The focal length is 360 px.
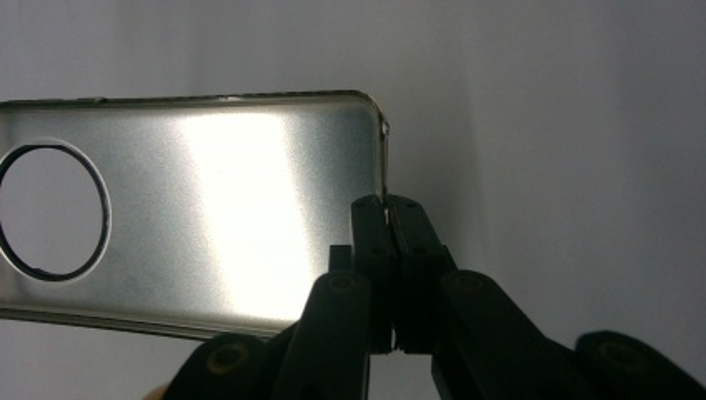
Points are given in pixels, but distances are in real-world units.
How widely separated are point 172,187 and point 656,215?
165 mm

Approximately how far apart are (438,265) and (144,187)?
3.73 inches

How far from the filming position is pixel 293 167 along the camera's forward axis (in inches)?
3.97

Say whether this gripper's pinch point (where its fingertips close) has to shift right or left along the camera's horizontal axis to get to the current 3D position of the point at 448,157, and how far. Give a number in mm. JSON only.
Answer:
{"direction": "right", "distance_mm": 32}

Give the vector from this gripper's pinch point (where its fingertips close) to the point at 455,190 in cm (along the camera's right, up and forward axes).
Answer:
(3.5, 1.1, 4.3)

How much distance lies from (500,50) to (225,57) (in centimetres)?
15.3

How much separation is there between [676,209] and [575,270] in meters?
0.04

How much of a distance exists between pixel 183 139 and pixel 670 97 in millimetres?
166

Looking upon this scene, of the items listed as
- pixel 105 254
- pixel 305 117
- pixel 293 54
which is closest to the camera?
pixel 305 117

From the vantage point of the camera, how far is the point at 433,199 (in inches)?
6.32

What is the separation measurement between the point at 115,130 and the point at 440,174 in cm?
12.3

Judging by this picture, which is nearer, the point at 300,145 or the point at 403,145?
the point at 300,145

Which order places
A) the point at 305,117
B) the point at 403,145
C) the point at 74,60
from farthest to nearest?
the point at 74,60 → the point at 403,145 → the point at 305,117

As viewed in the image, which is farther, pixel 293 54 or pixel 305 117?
pixel 293 54

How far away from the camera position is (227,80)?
212mm

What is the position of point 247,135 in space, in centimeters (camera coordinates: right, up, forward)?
(-3.0, 1.8, 10.2)

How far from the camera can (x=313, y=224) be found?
102 millimetres

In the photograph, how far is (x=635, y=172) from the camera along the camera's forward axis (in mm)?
131

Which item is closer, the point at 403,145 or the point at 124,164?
the point at 124,164

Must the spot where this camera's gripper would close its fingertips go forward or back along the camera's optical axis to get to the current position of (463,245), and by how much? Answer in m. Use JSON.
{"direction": "forward", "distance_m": 0.041}

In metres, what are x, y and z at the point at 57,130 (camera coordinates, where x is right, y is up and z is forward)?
(-0.100, 0.023, 0.121)

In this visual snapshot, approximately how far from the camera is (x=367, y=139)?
97mm

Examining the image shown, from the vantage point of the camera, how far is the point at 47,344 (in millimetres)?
271

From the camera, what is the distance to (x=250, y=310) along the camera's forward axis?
0.11 meters

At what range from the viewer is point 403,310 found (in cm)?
7.6

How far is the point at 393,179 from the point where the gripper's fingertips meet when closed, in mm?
59

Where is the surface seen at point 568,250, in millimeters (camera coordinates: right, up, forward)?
(83, -20, 138)
